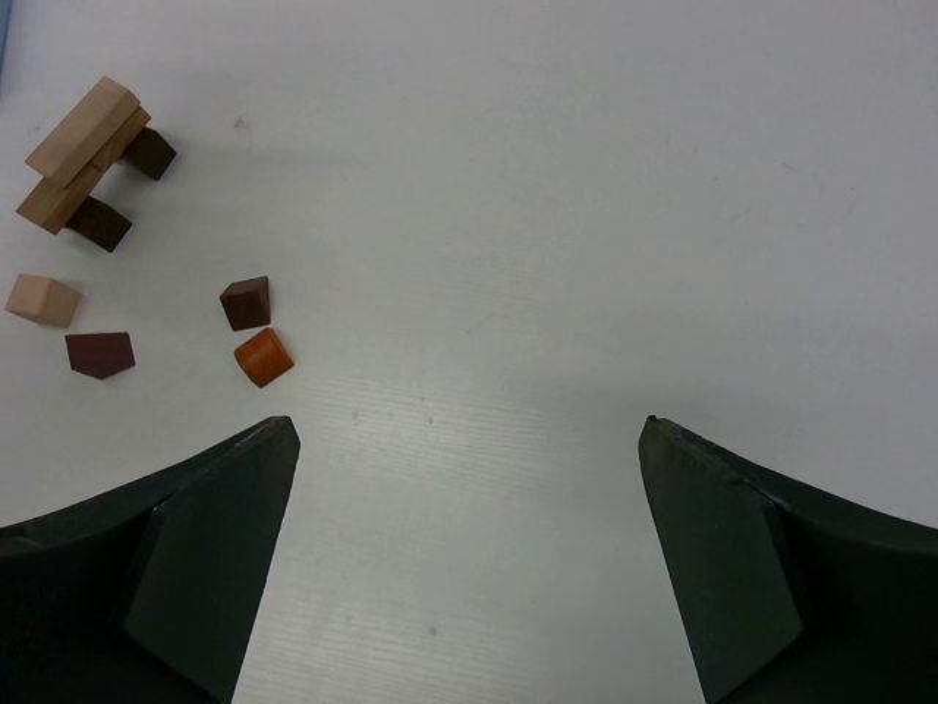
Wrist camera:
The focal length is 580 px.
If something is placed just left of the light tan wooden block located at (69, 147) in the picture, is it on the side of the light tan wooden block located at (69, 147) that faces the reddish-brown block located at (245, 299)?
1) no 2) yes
1
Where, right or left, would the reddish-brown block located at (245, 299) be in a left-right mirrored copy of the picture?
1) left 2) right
2
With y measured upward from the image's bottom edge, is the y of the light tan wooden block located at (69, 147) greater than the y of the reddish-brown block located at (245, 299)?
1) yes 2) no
1
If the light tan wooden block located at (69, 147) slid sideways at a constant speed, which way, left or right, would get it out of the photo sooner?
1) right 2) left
2
